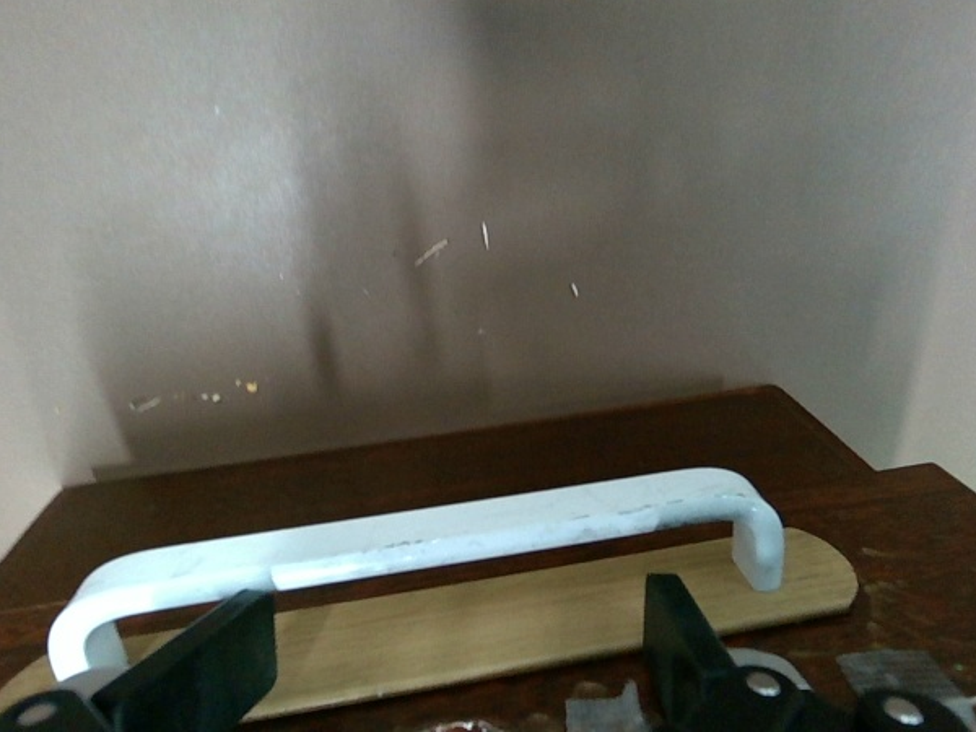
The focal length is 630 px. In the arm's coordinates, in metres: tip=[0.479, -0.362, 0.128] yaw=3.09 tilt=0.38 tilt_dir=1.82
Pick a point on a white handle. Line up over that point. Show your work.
White handle: at (161, 578)
Going straight down, the gripper lands at: (438, 358)
Error right in the picture ≈ -0.068 m
Error up in the picture ≈ 0.020 m (measured parallel to the ground, though from here the point appears below the landing spot)
Picture right, in the arm's axes = (cos(yaw), sin(yaw)) = (cos(3.09), sin(3.09)) = (-0.999, 0.052)
Picture up, in the arm's axes = (-sin(yaw), cos(yaw)) = (-0.052, -0.999)
Move = error right * picture right + error up * picture up = -0.068 * (-0.999, 0.052) + 0.020 * (-0.052, -0.999) = (0.067, -0.024) m
Target = tip + move = (0.479, -0.362) + (0.067, -0.024) = (0.546, -0.386) m
Distance to move = sqrt(0.067^2 + (-0.024)^2) = 0.071 m
Lined up to begin with (within 0.02 m)? 0.071 >= 0.02, so no
